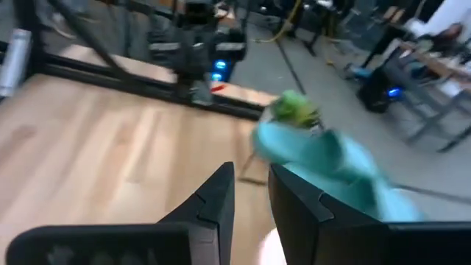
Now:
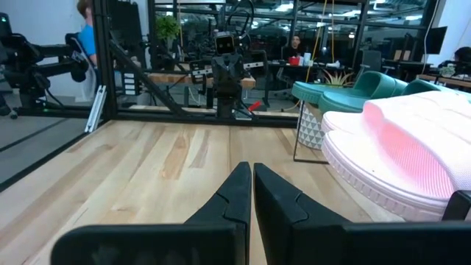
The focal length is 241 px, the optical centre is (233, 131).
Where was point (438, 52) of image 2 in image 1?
[427, 20]
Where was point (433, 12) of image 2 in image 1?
out of view
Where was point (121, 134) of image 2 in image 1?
[49, 107]
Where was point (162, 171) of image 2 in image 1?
[93, 185]
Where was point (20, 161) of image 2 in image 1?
out of view
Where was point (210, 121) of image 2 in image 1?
[164, 98]
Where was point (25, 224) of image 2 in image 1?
out of view
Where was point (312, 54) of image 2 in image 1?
out of view
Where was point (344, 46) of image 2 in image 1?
out of view
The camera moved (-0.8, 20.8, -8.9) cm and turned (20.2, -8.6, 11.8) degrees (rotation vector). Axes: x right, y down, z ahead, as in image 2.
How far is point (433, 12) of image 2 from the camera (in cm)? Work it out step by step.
Match in image 1: out of view, so can't triangulate
Estimated depth ≈ 386.6 cm
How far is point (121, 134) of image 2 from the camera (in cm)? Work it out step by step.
Match in image 1: (49, 107)
Lens distortion: small
With the camera's turn undone = (49, 107) rotated by (-20.2, 8.6, -11.8) degrees = (101, 225)
Parallax in y = 225 − 134 = 91 px
Pixels from centre = 225 − 131 = 94 px
Depth = (focal length × move down − pixels from centre × move ahead) ÷ parallax = (241 × 20.8 − 94 × (-8.9)) ÷ 91 = (5012.8 − (-836.6)) ÷ 91 = 5849.4 ÷ 91 = 64.3 cm
